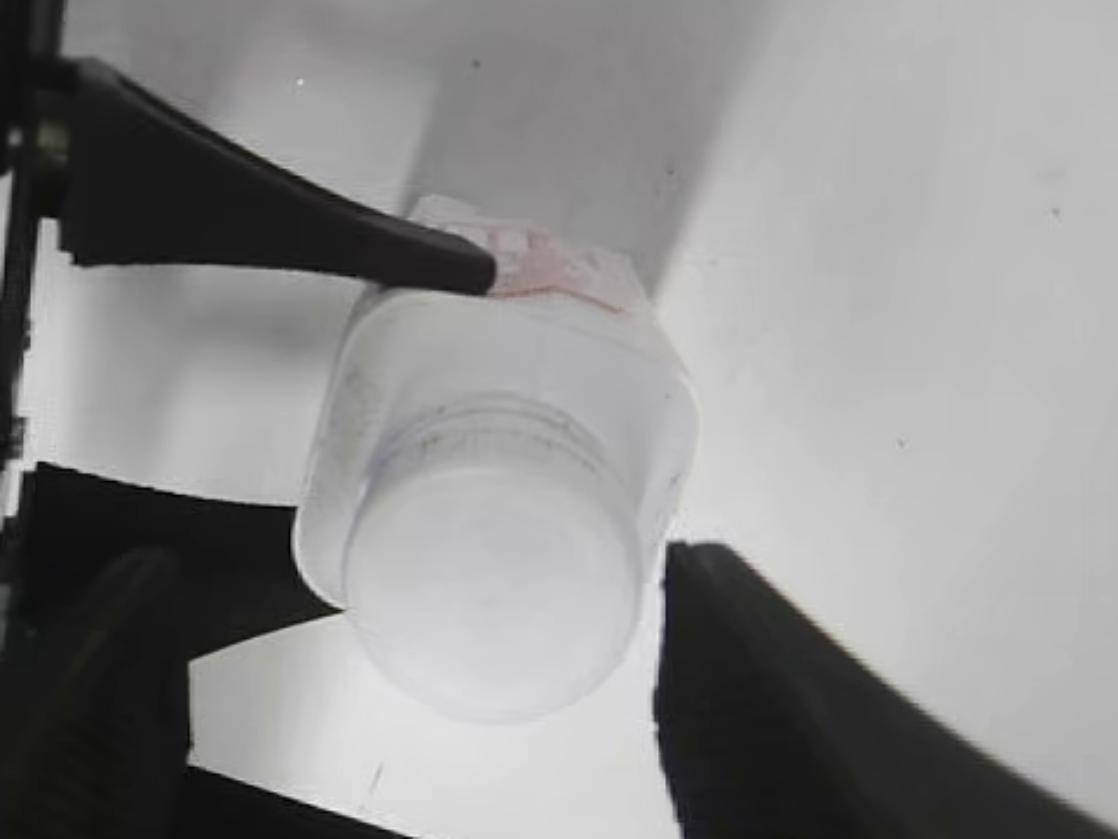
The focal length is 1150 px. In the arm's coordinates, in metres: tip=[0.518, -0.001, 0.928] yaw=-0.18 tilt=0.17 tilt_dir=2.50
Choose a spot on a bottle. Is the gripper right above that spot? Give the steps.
Bottle: at (502, 399)
Where the gripper would land: (452, 523)
Offset right in the picture ≈ 0.004 m
Offset up in the picture ≈ 0.009 m
Picture right, in the arm's axes = (cos(yaw), sin(yaw)) = (cos(-0.18), sin(-0.18)) = (0.984, -0.179)
Picture up, in the arm's axes = (-sin(yaw), cos(yaw)) = (0.179, 0.984)
Move = offset right · picture right + offset up · picture up = 0.004 · (0.984, -0.179) + 0.009 · (0.179, 0.984) = (0.006, 0.008) m
New position = tip + move = (0.518, -0.001) + (0.006, 0.008) = (0.524, 0.007) m
Length of the move = √(0.006² + 0.008²) = 0.010 m
Lined up (within 0.02 m)? 0.010 < 0.02, so yes
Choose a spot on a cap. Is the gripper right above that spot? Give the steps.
Cap: at (493, 598)
Where the gripper would land: (452, 523)
Offset right in the picture ≈ 0.005 m
Offset up in the picture ≈ -0.010 m
Picture right, in the arm's axes = (cos(yaw), sin(yaw)) = (cos(-0.18), sin(-0.18)) = (0.984, -0.179)
Picture up, in the arm's axes = (-sin(yaw), cos(yaw)) = (0.179, 0.984)
Move = offset right · picture right + offset up · picture up = 0.005 · (0.984, -0.179) + (-0.010) · (0.179, 0.984) = (0.003, -0.011) m
New position = tip + move = (0.518, -0.001) + (0.003, -0.011) = (0.521, -0.012) m
Length of the move = √(0.003² + (-0.011)²) = 0.011 m
Lined up (within 0.02 m)? 0.011 < 0.02, so yes
